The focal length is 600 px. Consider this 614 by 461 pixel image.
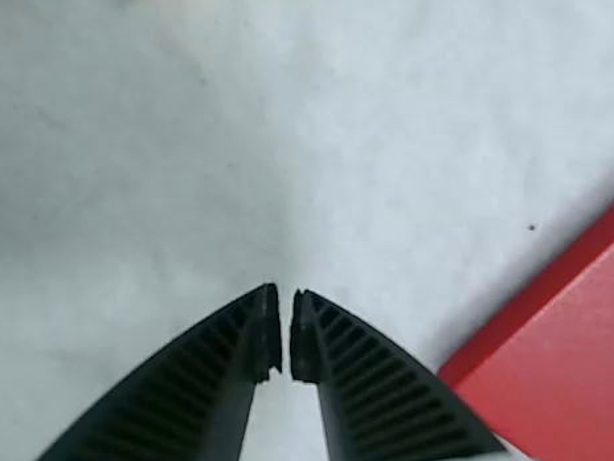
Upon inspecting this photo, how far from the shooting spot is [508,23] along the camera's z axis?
0.10 meters

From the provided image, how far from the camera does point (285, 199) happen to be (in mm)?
118

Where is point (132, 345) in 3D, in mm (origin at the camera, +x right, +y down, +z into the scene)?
(-38, 25, 133)

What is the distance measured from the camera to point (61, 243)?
12.4 cm

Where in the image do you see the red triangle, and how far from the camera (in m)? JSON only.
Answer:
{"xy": [597, 326], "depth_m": 0.119}

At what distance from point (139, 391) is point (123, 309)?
0.04 meters

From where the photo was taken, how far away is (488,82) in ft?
0.35

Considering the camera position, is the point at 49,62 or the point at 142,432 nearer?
the point at 142,432

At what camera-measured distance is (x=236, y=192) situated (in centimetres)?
11.8

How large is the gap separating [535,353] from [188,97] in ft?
0.28

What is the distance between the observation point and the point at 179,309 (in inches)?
5.06

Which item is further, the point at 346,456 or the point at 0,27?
the point at 0,27

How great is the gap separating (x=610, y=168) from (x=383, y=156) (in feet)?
0.14

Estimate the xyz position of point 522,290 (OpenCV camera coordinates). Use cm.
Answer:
(4.4, 1.2, 12.3)

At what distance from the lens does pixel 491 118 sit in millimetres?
110

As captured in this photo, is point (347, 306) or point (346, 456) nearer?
point (346, 456)

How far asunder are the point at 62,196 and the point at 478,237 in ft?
0.27

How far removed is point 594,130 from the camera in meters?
0.11
